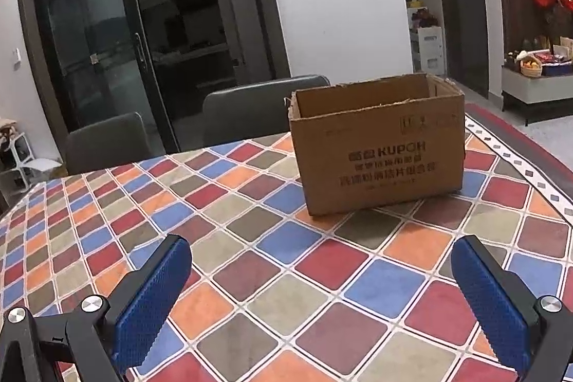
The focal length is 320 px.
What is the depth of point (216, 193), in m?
0.557
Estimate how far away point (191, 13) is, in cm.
314.6
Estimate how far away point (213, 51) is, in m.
3.165
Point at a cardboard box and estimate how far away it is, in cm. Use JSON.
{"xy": [386, 140], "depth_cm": 39.5}
